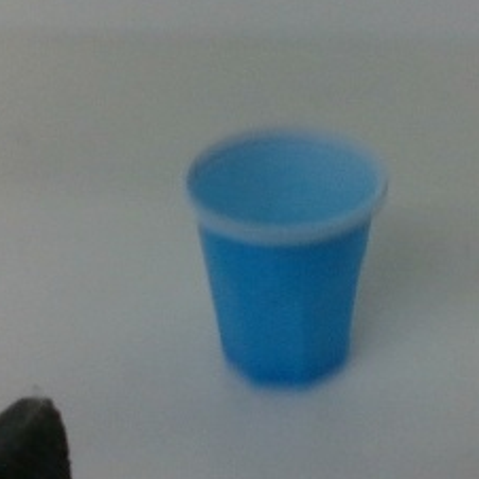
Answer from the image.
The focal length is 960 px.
Q: Give me a length estimate for the cup at <285, 185>. Reply in plain English.
A: The maximum extent of the cup at <285, 185> is roughly 9.5 centimetres.
Q: For a 2.7 centimetres opening, is the cup at <285, 185> narrow enough? Write 1 for yes and 0 for no.
A: 0
